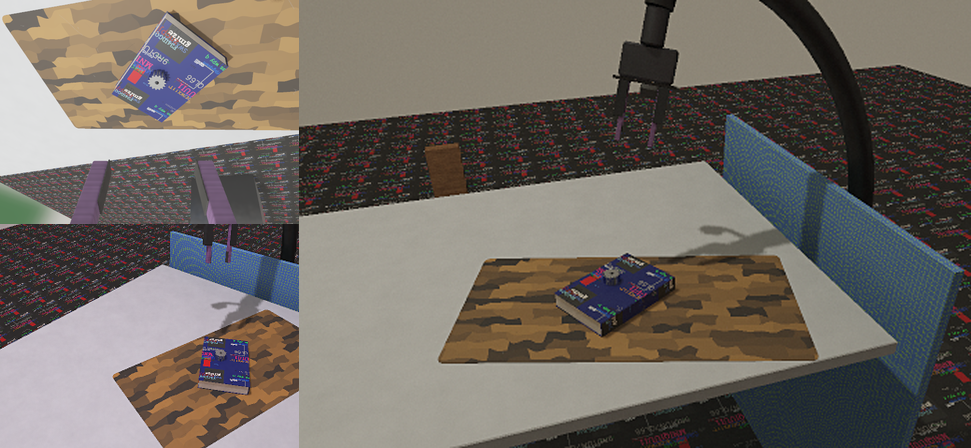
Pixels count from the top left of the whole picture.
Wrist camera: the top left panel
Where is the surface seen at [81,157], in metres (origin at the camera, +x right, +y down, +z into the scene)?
(-0.255, 0.171, 0.742)

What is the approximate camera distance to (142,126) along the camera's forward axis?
0.547 meters

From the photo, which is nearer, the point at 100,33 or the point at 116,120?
the point at 100,33

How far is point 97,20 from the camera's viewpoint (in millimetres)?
354

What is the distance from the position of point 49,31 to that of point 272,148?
203.3 centimetres

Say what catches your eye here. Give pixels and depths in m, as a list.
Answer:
- book (179,65): 0.355 m
- gear (157,79): 0.362 m

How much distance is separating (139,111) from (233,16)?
0.291m

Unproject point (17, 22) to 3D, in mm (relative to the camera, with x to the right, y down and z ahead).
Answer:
(-257, -174, 384)

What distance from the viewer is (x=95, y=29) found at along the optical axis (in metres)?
0.367

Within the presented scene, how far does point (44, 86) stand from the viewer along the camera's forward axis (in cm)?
50.1

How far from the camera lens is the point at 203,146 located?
568mm

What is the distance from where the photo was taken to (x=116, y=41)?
37.7 centimetres

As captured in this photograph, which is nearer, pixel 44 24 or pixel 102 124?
pixel 44 24

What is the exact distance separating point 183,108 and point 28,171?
0.851 metres

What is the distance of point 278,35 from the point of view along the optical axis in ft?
1.053

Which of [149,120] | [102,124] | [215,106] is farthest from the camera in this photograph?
[102,124]

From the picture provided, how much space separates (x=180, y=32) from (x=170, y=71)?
7.5cm

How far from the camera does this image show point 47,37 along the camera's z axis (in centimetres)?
39.6
